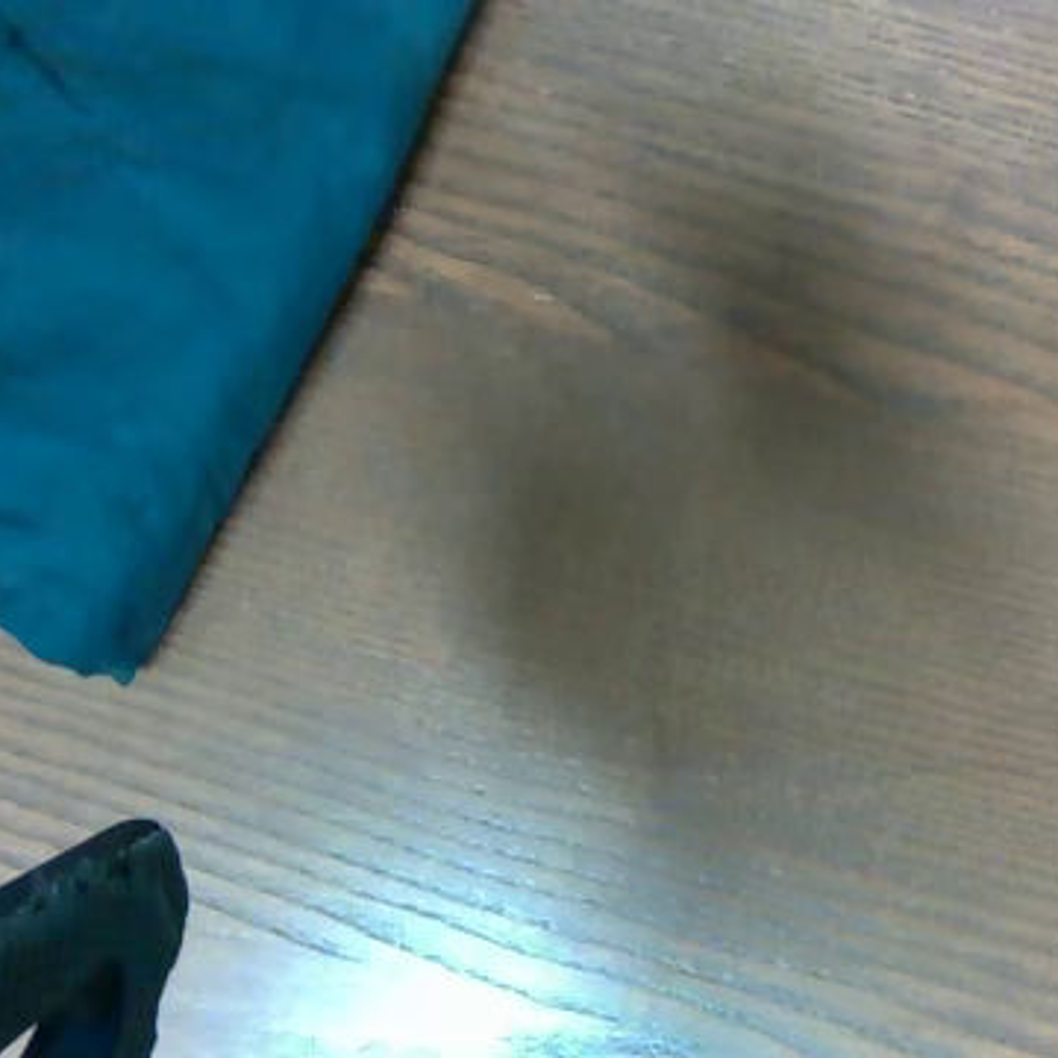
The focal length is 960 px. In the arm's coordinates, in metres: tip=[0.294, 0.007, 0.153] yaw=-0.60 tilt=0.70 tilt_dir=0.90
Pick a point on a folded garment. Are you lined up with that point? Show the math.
Folded garment: pixel (72, 324)
Where the gripper would land if lowered vertically: (594, 808)
Offset right in the image ≈ -0.131 m
Offset up in the image ≈ 0.113 m
Image right, in the arm's axes = (cos(yaw), sin(yaw)) = (cos(-0.60), sin(-0.60)) = (0.825, -0.565)
Image up, in the arm's axes = (-sin(yaw), cos(yaw)) = (0.565, 0.825)
Move = offset right × image right + offset up × image up = -0.131 × (0.825, -0.565) + 0.113 × (0.565, 0.825) = (-0.044, 0.167) m
Goal = tip + move = (0.294, 0.007) + (-0.044, 0.167) = (0.250, 0.174) m
Length of the move = √((-0.044)² + 0.167²) = 0.173 m
Lined up (within 0.02 m)? 0.173 ≥ 0.02, so no
